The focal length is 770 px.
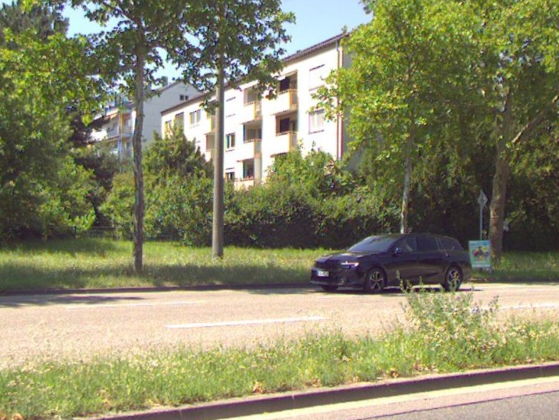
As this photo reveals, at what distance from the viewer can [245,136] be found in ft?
191

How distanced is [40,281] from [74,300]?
4.00m

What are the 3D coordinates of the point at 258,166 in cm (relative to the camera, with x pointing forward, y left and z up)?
(5769, 170, 312)

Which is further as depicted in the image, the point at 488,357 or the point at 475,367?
the point at 488,357

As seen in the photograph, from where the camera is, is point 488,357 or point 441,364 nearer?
point 441,364

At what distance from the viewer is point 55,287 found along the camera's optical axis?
1646 cm

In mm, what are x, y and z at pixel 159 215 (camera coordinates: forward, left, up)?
(46294, 7360, -335)

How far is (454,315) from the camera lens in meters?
8.02

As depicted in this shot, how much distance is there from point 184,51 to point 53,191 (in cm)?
2140

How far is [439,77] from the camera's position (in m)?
32.8

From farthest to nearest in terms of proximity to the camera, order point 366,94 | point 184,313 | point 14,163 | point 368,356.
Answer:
1. point 14,163
2. point 366,94
3. point 184,313
4. point 368,356

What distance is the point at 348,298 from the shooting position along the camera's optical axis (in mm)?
15112

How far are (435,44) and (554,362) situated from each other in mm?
18990

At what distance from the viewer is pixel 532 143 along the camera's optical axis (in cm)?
4639

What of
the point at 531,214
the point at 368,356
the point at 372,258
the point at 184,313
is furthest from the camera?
the point at 531,214

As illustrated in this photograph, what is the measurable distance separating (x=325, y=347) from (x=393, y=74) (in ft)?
67.9

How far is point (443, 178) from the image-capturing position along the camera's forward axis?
4269cm

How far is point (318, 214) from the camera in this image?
41.4m

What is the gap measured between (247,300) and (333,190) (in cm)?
2963

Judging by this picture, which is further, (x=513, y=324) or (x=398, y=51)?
(x=398, y=51)

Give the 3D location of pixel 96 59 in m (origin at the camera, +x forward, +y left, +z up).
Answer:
(21.57, 5.27, 4.17)

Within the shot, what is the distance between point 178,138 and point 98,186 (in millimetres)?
15923

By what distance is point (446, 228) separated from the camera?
45.6 metres
